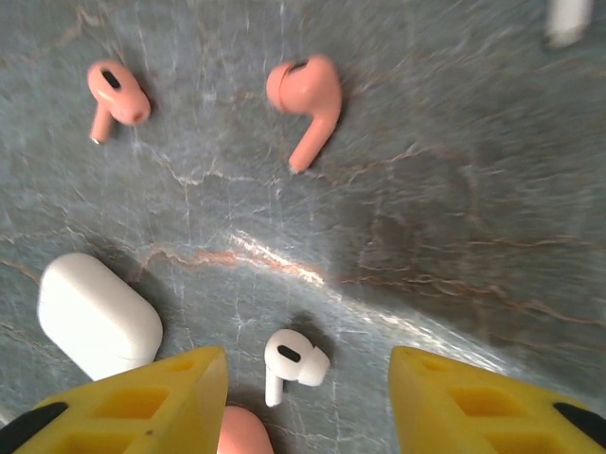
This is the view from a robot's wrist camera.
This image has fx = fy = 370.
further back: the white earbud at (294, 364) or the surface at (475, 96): The white earbud at (294, 364)
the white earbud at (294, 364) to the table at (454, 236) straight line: 63 millimetres
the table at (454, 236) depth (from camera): 102 millimetres
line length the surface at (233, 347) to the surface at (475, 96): 119 millimetres
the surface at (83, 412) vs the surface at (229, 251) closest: The surface at (83, 412)
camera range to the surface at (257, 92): 117 millimetres
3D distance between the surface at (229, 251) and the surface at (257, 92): 56 millimetres
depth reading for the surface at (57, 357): 197 millimetres
